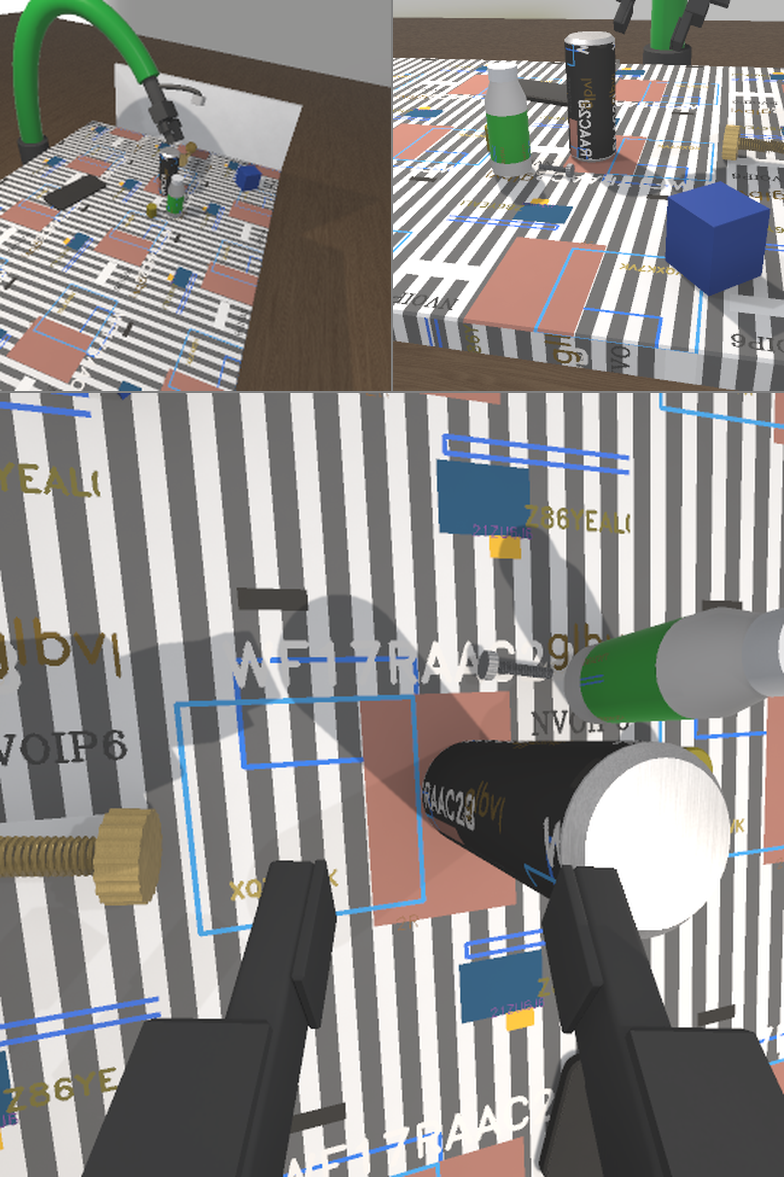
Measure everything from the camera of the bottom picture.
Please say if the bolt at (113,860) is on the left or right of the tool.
Left.

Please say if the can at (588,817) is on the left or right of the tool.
Right.

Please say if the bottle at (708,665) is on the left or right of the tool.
Right.

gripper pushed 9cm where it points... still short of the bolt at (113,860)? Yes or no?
No.

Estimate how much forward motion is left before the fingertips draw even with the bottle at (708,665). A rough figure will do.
4in.

